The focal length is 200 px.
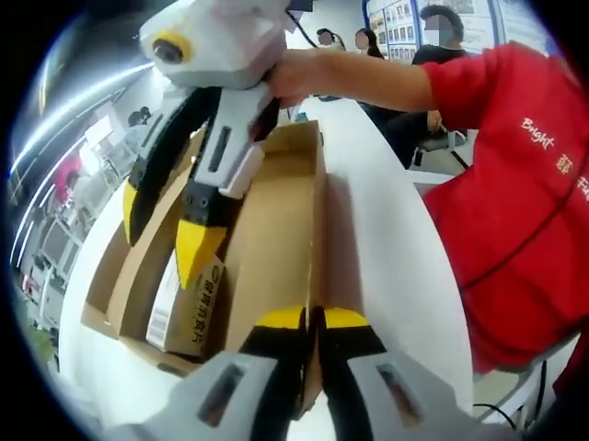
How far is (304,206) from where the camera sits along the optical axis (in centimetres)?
26.2

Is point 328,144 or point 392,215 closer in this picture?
point 392,215

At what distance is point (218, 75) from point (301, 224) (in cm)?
19.0

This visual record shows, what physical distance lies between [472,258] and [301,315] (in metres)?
0.202

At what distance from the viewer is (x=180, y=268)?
10.1 centimetres

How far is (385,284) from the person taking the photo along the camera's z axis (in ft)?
0.585

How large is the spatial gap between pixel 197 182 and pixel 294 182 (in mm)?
210

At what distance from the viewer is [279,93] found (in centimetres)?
11.0

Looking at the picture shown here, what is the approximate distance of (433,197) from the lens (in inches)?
11.58

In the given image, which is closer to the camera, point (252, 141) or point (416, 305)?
point (252, 141)

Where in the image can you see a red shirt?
[514,185]

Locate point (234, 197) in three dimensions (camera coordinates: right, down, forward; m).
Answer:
(-0.041, -0.015, 0.102)

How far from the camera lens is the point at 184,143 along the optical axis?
115 millimetres

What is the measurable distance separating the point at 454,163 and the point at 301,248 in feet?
6.286

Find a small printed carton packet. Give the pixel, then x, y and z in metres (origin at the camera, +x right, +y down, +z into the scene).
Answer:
(184,308), at (-0.111, 0.077, 0.139)

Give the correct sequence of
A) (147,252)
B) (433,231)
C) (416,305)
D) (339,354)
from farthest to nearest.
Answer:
(433,231)
(416,305)
(147,252)
(339,354)

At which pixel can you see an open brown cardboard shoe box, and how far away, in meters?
(277, 239), 0.233 meters

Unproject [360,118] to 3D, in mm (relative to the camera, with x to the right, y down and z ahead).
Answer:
(146, -289, 460)

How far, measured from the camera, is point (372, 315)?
161mm

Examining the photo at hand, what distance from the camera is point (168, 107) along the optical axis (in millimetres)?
93

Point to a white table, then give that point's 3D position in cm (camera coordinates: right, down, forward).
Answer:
(386, 265), at (8.5, 4.5, 19.1)
